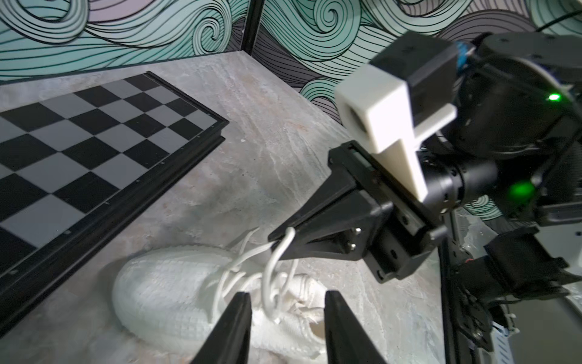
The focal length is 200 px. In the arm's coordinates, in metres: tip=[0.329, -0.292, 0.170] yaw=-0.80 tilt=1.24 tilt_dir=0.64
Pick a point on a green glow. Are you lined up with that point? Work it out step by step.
Green glow: at (522, 190)
Spot straight below the gripper: (230, 347)
Gap right in the image: about 0.193 m
Gap up in the image: about 0.083 m
Image right, in the arm's axes = (cos(yaw), sin(yaw)) = (cos(-0.80), sin(-0.80)) = (0.697, -0.717)
Image up, in the arm's axes = (-sin(yaw), cos(yaw)) = (0.717, 0.697)
Move = gap right * image right + gap up * image up = 0.193 * (0.697, -0.717) + 0.083 * (0.717, 0.697) = (0.194, -0.081) m
Target = tip + move = (0.329, -0.292) + (0.194, -0.081) = (0.523, -0.373) m
Distance to move = sqrt(0.194^2 + (-0.081)^2) = 0.210 m
Lined up (within 0.02 m)? 0.210 >= 0.02, so no
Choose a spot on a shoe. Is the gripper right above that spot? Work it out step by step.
Shoe: at (176, 286)
Spot straight below the gripper: (230, 347)
Gap right in the image: about -0.064 m
Gap up in the image: about 0.039 m
Image right, in the arm's axes = (cos(yaw), sin(yaw)) = (cos(-0.80), sin(-0.80)) = (0.697, -0.717)
Image up, in the arm's axes = (-sin(yaw), cos(yaw)) = (0.717, 0.697)
Move = gap right * image right + gap up * image up = -0.064 * (0.697, -0.717) + 0.039 * (0.717, 0.697) = (-0.017, 0.073) m
Target = tip + move = (0.329, -0.292) + (-0.017, 0.073) = (0.312, -0.219) m
Distance to move = sqrt((-0.017)^2 + 0.073^2) = 0.075 m
Lined up (within 0.02 m)? 0.075 >= 0.02, so no
